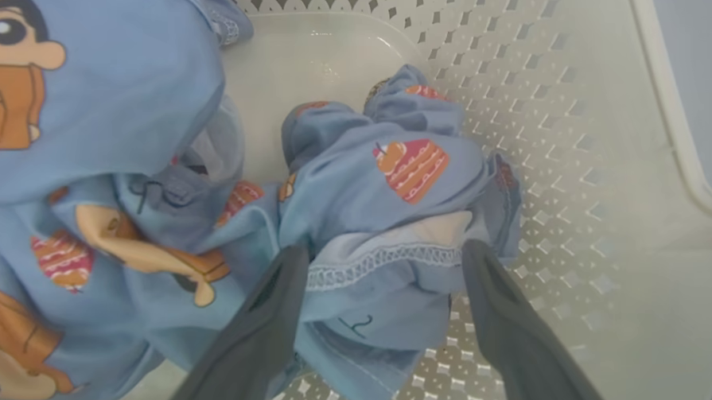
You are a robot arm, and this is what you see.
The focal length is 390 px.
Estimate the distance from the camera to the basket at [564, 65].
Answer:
12.5 centimetres
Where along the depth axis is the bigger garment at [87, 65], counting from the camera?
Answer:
10.2 centimetres
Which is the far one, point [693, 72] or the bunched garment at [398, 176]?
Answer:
Point [693, 72]
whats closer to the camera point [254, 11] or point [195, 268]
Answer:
Point [195, 268]
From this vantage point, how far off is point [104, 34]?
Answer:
10.2 centimetres
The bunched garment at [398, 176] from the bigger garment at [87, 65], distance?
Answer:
8.3 centimetres
